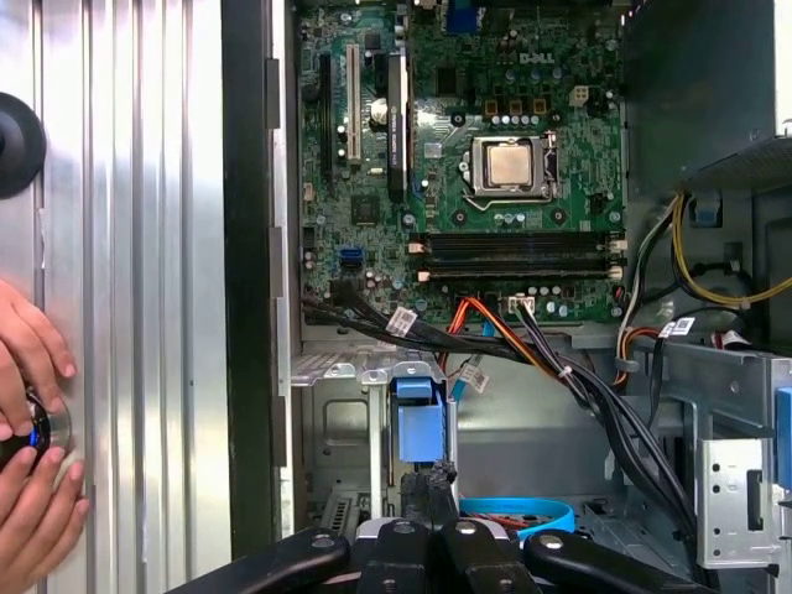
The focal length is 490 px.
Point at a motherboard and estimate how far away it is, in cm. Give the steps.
Location: (460, 130)
Endpoints: (300, 164), (620, 160)
Size in pixels = sqrt((620 - 300)**2 + (164 - 160)**2) = 320 px
Physical size ~ 24.2 cm
Depth = focal length * physical size / size in pixels = 490 * 24.2 / 320 = 37.1 cm
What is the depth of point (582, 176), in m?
0.369
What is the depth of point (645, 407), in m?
0.317
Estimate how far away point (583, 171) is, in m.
0.369
